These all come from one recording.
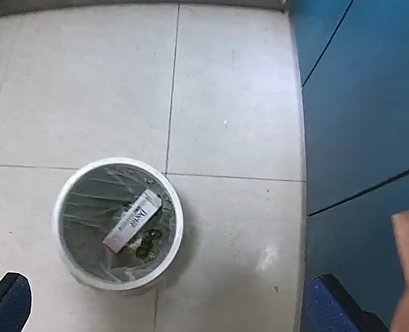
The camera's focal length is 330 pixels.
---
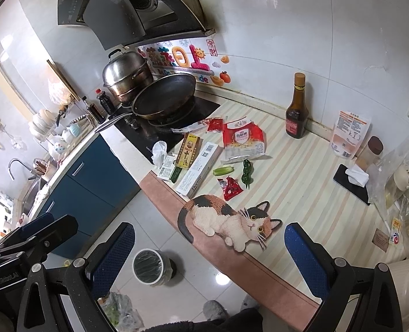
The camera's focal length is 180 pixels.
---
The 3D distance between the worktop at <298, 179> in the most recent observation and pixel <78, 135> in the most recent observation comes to 136.4 cm.
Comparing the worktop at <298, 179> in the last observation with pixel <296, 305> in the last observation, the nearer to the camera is pixel <296, 305> in the last observation.
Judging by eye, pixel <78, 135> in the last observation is 106.5 cm from the camera.
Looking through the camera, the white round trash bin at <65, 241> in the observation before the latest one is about 59.4 cm away.
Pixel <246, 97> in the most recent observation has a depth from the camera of 72.6 cm.
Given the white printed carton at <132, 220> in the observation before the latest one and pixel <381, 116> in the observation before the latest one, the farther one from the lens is the white printed carton at <132, 220> in the observation before the latest one.
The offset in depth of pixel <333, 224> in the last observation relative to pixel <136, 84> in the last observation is -51.8 cm.
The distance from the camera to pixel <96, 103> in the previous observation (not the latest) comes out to 93.9 cm.
